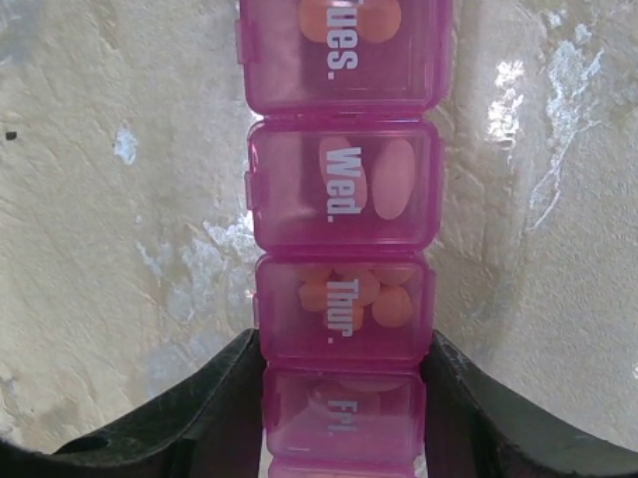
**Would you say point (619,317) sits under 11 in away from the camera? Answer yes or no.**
Yes

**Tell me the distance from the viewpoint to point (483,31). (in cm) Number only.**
12.8

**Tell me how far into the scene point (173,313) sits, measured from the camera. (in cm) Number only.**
16.1

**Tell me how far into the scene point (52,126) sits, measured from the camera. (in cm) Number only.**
15.3

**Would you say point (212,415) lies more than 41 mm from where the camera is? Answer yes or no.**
Yes

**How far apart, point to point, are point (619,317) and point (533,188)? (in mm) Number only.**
42

